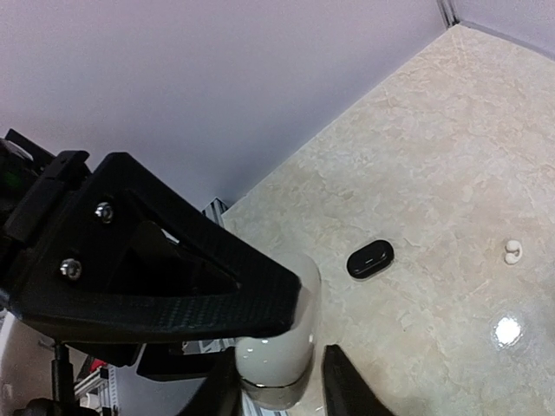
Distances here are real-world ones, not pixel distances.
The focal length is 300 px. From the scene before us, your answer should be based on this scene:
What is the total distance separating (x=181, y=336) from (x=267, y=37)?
1.756 feet

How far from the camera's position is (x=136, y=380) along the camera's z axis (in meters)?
0.537

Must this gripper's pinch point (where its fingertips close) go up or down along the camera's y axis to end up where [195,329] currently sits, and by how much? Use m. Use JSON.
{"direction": "up", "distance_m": 0.022}

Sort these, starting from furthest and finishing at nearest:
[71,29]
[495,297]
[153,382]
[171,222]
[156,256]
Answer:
[153,382] → [71,29] → [495,297] → [156,256] → [171,222]

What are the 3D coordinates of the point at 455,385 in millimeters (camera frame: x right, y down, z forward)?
(193, 195, 242)

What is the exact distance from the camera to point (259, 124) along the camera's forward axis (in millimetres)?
586

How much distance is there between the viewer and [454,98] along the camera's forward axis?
1.389 ft

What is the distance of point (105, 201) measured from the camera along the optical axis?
0.277ft

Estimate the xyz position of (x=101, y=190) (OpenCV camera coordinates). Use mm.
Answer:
(-57, -5, 84)

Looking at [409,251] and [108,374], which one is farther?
[108,374]

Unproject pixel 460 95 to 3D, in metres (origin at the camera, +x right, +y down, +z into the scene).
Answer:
(0.313, -0.191, 0.418)

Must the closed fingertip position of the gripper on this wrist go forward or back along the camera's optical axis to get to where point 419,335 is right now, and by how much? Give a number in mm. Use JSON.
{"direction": "forward", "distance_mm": 204}

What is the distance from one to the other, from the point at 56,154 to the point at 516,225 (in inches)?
30.18

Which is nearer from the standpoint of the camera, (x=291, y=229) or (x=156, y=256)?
(x=156, y=256)

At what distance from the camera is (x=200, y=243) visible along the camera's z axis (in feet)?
0.266

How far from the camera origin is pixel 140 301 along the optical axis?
0.224ft

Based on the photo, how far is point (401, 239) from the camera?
0.374 m

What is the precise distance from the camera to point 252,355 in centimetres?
7.5

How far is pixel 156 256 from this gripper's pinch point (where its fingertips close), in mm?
74

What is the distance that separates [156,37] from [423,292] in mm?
557

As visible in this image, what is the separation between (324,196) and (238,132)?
22.5 centimetres

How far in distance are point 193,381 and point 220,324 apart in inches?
19.52

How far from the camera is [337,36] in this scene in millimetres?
514

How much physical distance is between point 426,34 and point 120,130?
0.701 metres

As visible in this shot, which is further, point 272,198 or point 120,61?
point 272,198

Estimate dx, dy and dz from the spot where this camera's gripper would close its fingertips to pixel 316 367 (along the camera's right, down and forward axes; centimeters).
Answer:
(4.8, 15.9, 25.7)

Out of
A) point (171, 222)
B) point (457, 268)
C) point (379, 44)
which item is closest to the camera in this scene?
point (171, 222)
